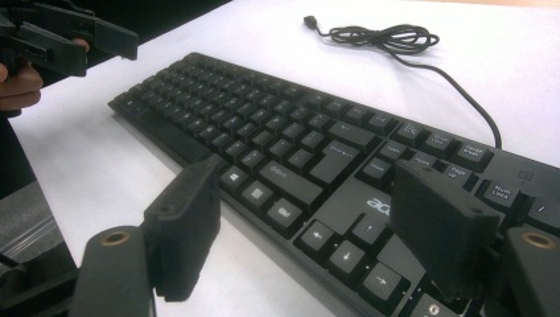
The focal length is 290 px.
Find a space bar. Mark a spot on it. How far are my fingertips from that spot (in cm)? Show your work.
Where the fingertips would meet: pixel (302, 175), depth ≈ 11.2 cm
Space bar: pixel (189, 151), depth ≈ 23.0 cm
Ahead = object depth - fingertip depth = 23.0 - 11.2 = 11.8 cm
Right of the fingertips ≈ -8.1 cm
Down from the fingertips ≈ -1.2 cm
Straight-line distance = sqrt(ahead^2 + right^2 + down^2) = sqrt(11.8^2 + (-8.1)^2 + (-1.2)^2) = 14.4 cm
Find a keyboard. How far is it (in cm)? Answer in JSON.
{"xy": [305, 147], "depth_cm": 20.3}
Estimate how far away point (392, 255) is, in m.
0.139
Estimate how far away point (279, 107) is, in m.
0.241
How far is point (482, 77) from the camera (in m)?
0.252
